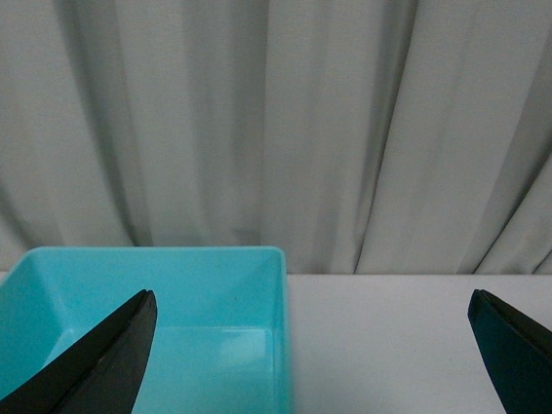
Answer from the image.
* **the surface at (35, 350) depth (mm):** 362
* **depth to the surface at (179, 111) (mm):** 364
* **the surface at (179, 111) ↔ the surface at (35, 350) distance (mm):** 265
